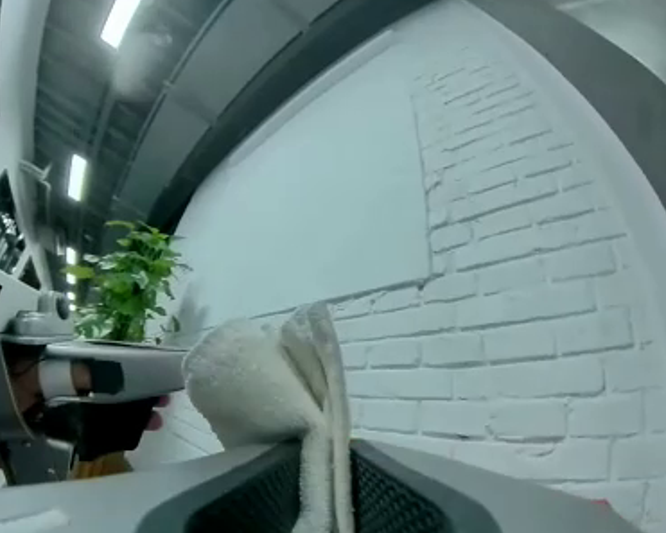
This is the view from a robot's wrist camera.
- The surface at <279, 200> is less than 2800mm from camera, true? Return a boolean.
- true
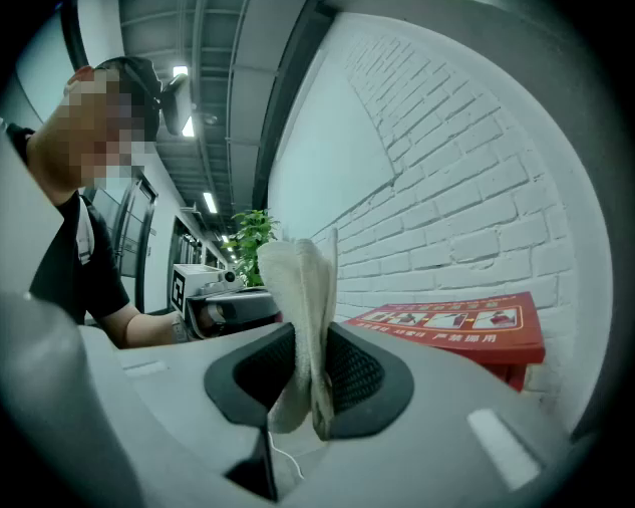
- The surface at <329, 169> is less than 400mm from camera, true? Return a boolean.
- false
